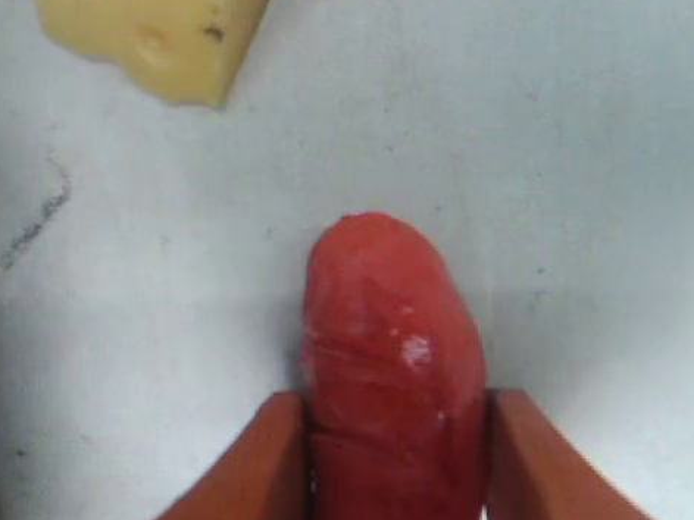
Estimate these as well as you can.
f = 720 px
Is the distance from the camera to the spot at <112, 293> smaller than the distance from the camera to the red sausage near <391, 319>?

No

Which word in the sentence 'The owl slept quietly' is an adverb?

The adverb is 'quietly', because it describes how the owl slept.

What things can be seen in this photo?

A glossy red sausage-shaped object, part of a yellow piece, two gripper fingers and a pale marked surface are in view.

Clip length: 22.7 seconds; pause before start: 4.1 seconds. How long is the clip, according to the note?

The clip is 22.7 seconds long.

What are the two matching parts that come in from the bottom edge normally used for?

They are normally used for grasping and holding objects.

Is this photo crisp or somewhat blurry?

The photo is somewhat blurry, with soft edges and little fine detail.

